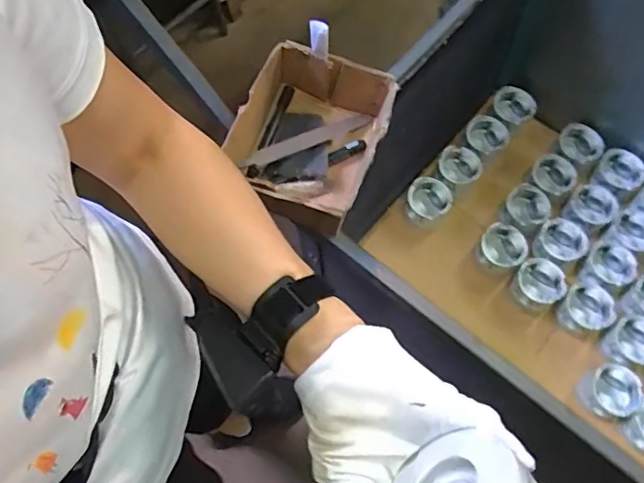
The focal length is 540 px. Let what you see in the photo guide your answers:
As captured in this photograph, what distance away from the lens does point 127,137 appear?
355 mm

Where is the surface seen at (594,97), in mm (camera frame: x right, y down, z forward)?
(562, -296, 1104)

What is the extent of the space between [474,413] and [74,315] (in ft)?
0.824

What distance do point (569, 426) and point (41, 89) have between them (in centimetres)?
60.8

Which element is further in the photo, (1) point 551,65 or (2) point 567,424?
(1) point 551,65

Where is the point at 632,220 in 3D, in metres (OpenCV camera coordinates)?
(0.632, -0.042, 1.090)

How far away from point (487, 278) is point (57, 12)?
970 millimetres

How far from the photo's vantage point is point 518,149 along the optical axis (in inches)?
46.92

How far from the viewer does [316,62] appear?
0.676 m

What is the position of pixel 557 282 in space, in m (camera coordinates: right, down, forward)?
(0.463, 0.081, 1.054)

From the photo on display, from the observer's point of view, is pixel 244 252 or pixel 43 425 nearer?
pixel 43 425

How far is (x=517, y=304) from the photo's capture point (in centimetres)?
108.5

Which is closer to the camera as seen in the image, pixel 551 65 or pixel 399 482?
pixel 399 482

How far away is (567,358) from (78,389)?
112.6 centimetres

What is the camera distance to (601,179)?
45.04 inches

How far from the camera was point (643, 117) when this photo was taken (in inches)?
42.03

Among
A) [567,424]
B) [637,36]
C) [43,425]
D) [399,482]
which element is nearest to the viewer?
[43,425]

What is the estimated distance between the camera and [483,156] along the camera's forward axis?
1.175 m

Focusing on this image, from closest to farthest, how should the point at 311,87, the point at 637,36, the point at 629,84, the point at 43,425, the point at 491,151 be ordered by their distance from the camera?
the point at 43,425, the point at 311,87, the point at 637,36, the point at 629,84, the point at 491,151

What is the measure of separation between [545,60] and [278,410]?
0.936 metres

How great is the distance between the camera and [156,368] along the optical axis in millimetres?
406

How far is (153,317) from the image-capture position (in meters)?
0.417

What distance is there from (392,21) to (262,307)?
1.554 m
